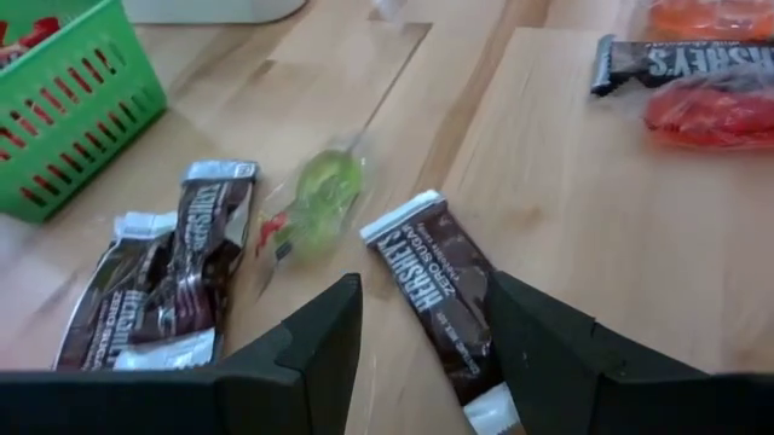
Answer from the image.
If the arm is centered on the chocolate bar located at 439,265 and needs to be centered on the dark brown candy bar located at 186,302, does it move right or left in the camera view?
left
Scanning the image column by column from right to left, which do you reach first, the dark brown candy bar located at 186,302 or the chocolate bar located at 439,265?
the chocolate bar
